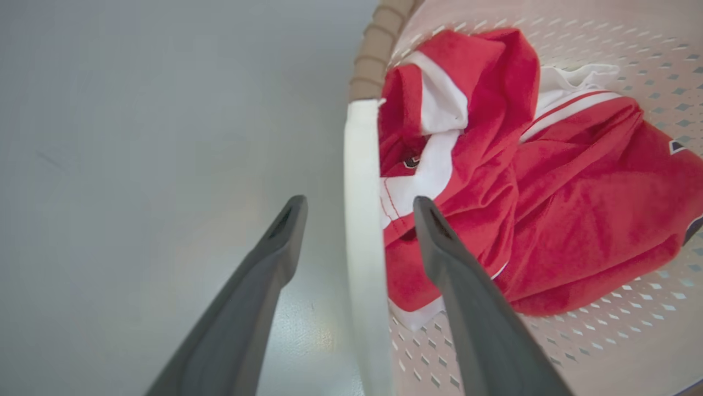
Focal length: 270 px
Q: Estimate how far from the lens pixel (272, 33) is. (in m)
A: 0.211
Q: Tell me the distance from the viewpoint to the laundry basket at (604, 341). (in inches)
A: 6.7
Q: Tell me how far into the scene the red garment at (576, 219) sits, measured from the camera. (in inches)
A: 7.4
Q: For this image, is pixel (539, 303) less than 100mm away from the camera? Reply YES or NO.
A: NO
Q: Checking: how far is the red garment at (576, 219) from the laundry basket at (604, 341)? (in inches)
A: 3.3
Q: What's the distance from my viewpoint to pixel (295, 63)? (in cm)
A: 21.7
